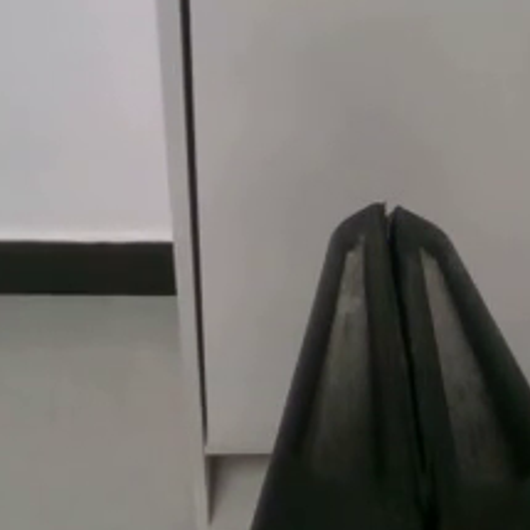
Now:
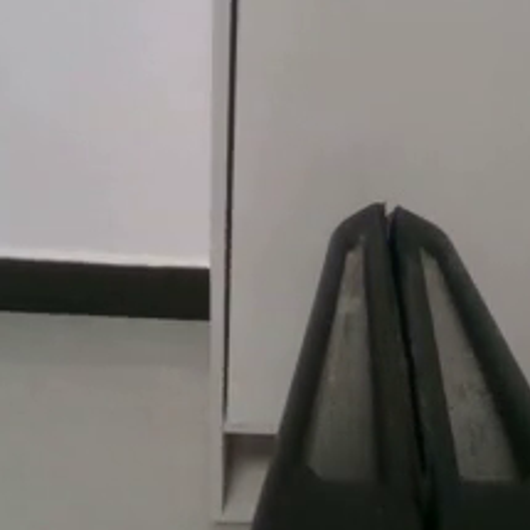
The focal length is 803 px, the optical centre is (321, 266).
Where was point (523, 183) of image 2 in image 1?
out of view
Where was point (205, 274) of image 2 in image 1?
[179, 251]
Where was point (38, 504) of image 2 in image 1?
[3, 518]
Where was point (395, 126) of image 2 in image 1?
[393, 126]
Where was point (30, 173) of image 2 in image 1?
out of view
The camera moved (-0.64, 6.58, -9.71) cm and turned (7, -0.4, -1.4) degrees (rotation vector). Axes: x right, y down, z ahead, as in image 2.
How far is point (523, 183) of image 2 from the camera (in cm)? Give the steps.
Match in image 1: out of view, so can't triangulate
Estimated depth ≈ 52.1 cm
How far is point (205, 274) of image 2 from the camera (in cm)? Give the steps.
Match in image 1: (179, 251)
Lens distortion: small
With the camera's turn undone = (179, 251) rotated by (-7, 0.4, 1.4) degrees = (183, 346)
Parallax in y = 346 - 274 = 72 px
Pixels from centre = 346 - 266 = 80 px
Depth = (focal length * move down - pixels from centre * move ahead) / parallax = (803 * 6.58 - 80 * (-9.71)) / 72 = (5283.74 - (-776.8)) / 72 = 6060.54 / 72 = 84.2 cm
